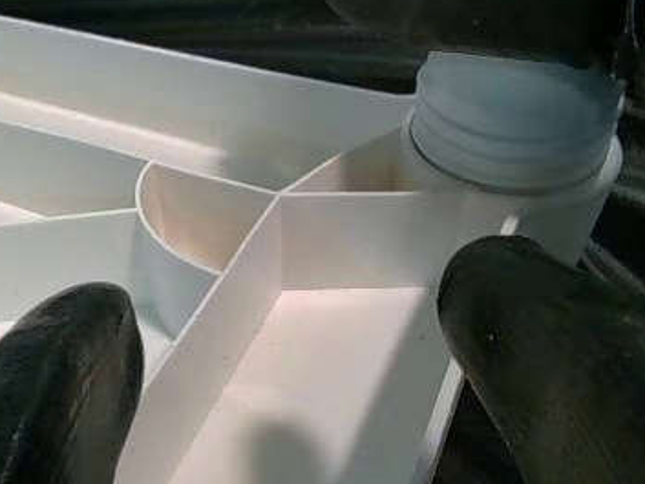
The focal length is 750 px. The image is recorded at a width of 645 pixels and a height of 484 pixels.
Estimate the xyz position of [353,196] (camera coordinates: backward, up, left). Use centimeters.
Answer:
(-17.6, 1.0, -0.7)

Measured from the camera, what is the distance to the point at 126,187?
189mm

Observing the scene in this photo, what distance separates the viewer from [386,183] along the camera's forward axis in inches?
7.82

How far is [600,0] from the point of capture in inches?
5.18

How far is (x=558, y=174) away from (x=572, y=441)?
0.109m

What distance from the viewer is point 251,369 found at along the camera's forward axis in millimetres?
168

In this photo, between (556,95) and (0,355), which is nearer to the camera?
(0,355)

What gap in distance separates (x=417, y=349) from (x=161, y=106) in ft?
0.350

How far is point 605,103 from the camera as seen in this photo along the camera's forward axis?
0.536 feet

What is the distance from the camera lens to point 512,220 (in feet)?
0.579

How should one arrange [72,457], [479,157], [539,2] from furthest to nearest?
[479,157] → [539,2] → [72,457]

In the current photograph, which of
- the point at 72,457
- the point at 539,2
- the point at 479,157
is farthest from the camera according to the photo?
the point at 479,157

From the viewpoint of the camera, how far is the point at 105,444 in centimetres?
8.1

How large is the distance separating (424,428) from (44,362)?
100 millimetres

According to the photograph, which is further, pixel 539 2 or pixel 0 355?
pixel 539 2

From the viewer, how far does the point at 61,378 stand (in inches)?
2.83

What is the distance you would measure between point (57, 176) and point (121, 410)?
0.399 feet

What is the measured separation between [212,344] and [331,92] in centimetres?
8.3

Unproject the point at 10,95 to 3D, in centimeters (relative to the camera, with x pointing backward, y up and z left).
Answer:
(-23.7, 4.8, 10.4)

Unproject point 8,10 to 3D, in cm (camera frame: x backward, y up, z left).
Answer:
(-27.7, 9.1, 12.3)

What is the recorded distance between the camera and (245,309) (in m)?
0.169

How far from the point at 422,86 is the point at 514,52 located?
0.039 m

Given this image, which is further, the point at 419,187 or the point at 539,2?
the point at 419,187
